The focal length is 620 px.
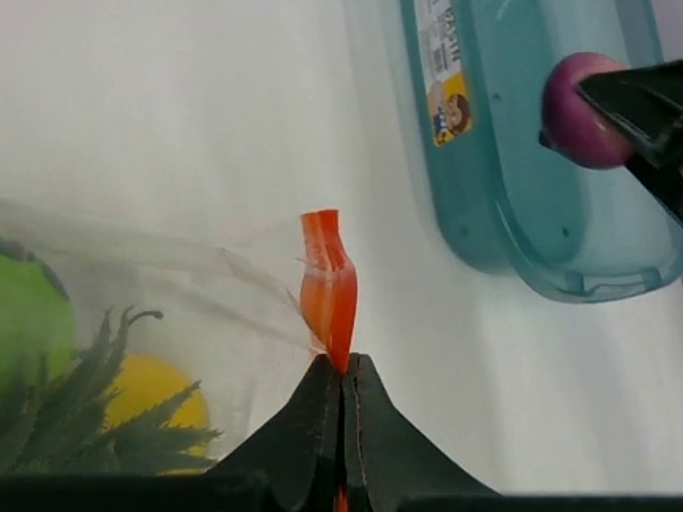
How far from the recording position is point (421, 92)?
1.519 ft

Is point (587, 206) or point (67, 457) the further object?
point (587, 206)

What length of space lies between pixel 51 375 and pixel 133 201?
0.358ft

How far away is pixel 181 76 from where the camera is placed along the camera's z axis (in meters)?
0.38

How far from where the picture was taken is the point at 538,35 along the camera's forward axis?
0.60 metres

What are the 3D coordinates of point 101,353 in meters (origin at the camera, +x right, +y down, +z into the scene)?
(-0.117, 0.048, 0.298)

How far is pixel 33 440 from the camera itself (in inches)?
10.27

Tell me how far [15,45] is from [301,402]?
30.4 centimetres

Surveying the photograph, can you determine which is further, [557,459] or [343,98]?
[557,459]

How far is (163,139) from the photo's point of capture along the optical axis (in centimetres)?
36.0

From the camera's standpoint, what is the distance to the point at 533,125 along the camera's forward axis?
1.850 feet

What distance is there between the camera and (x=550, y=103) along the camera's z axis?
398mm

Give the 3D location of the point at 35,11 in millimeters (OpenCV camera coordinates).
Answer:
(-164, -131, 336)

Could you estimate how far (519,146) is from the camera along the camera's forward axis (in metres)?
0.55

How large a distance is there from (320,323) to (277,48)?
32.3 cm

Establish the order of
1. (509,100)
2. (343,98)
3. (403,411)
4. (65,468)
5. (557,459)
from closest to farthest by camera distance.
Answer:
(65,468) → (403,411) → (343,98) → (557,459) → (509,100)

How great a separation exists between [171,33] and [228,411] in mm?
228

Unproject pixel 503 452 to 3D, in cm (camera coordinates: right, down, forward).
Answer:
(12.1, 14.7, 45.4)

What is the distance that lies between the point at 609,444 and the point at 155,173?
0.43 meters

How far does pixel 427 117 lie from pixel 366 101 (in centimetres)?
4.6

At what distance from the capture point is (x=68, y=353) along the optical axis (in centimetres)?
28.3

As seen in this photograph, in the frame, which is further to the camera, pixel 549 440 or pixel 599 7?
pixel 599 7

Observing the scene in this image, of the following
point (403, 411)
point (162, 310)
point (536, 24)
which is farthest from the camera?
point (536, 24)
